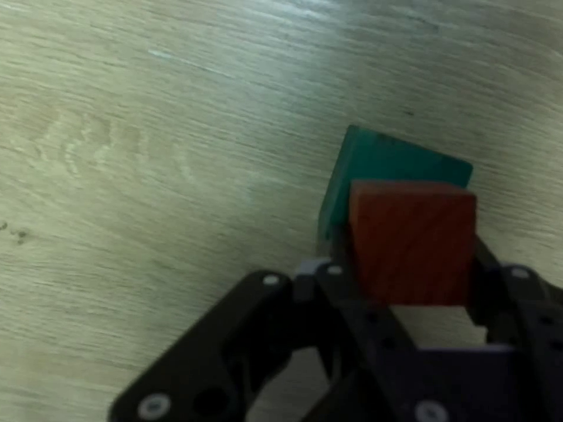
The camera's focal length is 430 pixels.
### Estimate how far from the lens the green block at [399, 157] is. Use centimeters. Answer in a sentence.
From where the picture was taken, the green block at [399, 157] is about 17.8 centimeters away.

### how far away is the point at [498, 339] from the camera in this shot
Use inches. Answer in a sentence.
Seen from the camera, the point at [498, 339] lies at a depth of 4.6 inches.

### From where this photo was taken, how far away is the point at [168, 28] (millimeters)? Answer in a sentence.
From where the picture was taken, the point at [168, 28] is about 212 millimeters away.

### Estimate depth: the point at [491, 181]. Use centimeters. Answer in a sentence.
Looking through the camera, the point at [491, 181] is about 21.8 centimeters away.

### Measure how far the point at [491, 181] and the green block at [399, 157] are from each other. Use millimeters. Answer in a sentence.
The actual distance between the point at [491, 181] and the green block at [399, 157] is close to 72 millimeters.

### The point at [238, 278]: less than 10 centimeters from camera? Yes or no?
No.

